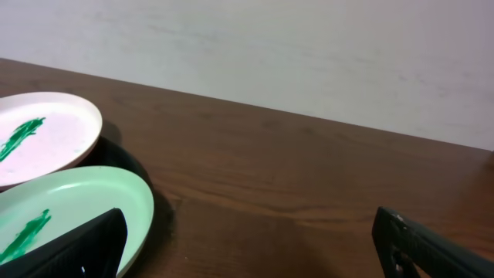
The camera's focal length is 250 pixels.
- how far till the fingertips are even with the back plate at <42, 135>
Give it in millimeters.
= 246
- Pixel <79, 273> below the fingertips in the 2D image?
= yes
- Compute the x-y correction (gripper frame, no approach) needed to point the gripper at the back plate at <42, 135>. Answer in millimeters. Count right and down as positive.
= [-287, 71]
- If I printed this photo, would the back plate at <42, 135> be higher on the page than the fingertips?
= yes
